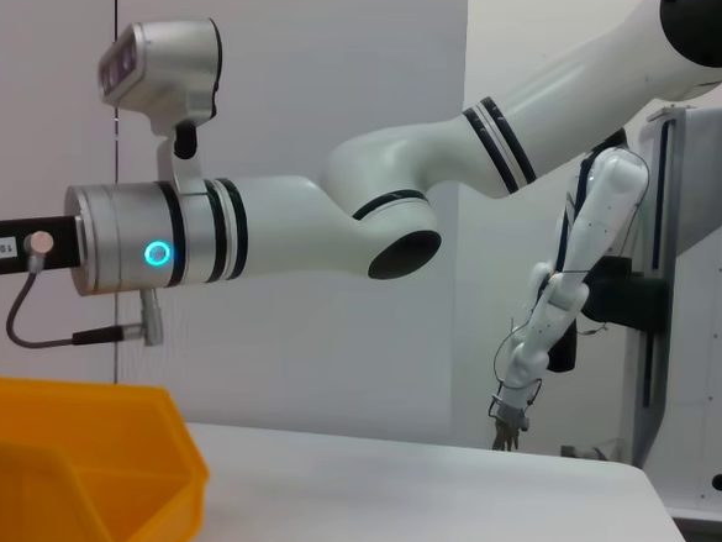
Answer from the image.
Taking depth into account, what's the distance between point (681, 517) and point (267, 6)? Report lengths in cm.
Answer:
They're about 167 centimeters apart.
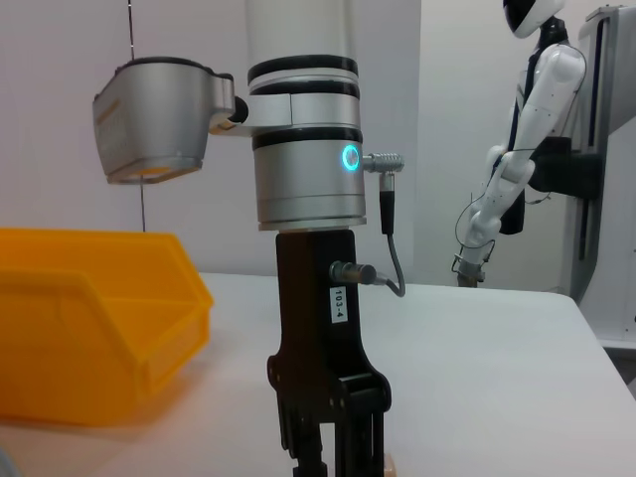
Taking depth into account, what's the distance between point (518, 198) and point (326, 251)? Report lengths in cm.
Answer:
They're about 176 centimeters apart.
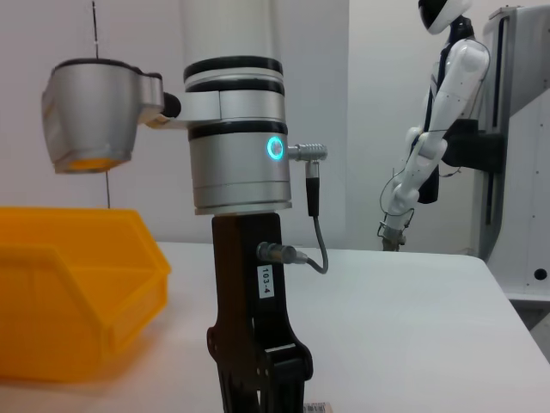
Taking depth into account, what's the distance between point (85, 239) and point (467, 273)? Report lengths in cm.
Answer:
They're about 47 centimeters apart.
